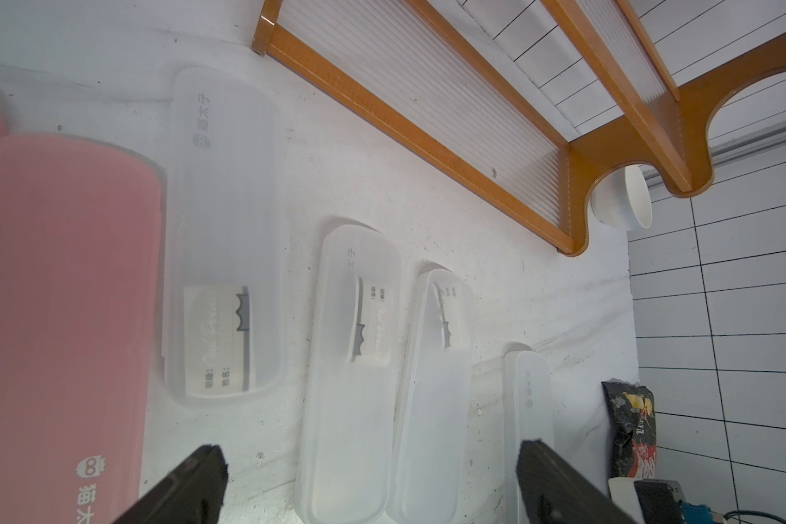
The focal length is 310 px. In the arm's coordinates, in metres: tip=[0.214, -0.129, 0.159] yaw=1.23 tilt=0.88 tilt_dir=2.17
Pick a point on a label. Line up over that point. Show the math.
Label: at (215, 305)
Spot straight below the gripper: (238, 396)
Offset right in the image ≈ -0.019 m
Offset up in the image ≈ 0.056 m
Image right, in the arm's axes = (cos(yaw), sin(yaw)) = (cos(1.23), sin(1.23)) = (0.334, 0.942)
Image up, in the arm's axes = (-sin(yaw), cos(yaw)) = (-0.942, 0.334)
Move = offset right × image right + offset up × image up = -0.019 × (0.334, 0.942) + 0.056 × (-0.942, 0.334) = (-0.059, 0.001) m
Target = tip + move = (0.214, -0.129) + (-0.059, 0.001) = (0.155, -0.128) m
Distance to move = √((-0.059)² + 0.001²) = 0.059 m
Lined up before moving (within 0.02 m)? 0.059 ≥ 0.02, so no
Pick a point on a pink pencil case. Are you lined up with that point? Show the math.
Pink pencil case: at (30, 475)
Spot straight below the gripper: (238, 396)
Offset right in the image ≈ -0.094 m
Offset up in the image ≈ -0.025 m
Image right, in the arm's axes = (cos(yaw), sin(yaw)) = (cos(1.23), sin(1.23)) = (0.334, 0.942)
Image up, in the arm's axes = (-sin(yaw), cos(yaw)) = (-0.942, 0.334)
Move = offset right × image right + offset up × image up = -0.094 × (0.334, 0.942) + (-0.025) × (-0.942, 0.334) = (-0.008, -0.097) m
Target = tip + move = (0.214, -0.129) + (-0.008, -0.097) = (0.206, -0.226) m
Distance to move = √((-0.008)² + (-0.097)²) = 0.097 m
Lined up (within 0.02 m)? 0.097 ≥ 0.02, so no
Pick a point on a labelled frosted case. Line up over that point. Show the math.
Labelled frosted case: at (342, 479)
Spot straight below the gripper: (238, 396)
Offset right in the image ≈ 0.081 m
Offset up in the image ≈ -0.063 m
Image right, in the arm's axes = (cos(yaw), sin(yaw)) = (cos(1.23), sin(1.23)) = (0.334, 0.942)
Image up, in the arm's axes = (-sin(yaw), cos(yaw)) = (-0.942, 0.334)
Move = offset right × image right + offset up × image up = 0.081 × (0.334, 0.942) + (-0.063) × (-0.942, 0.334) = (0.086, 0.055) m
Target = tip + move = (0.214, -0.129) + (0.086, 0.055) = (0.300, -0.074) m
Distance to move = √(0.086² + 0.055²) = 0.102 m
Lined up before moving (within 0.02 m)? 0.102 ≥ 0.02, so no
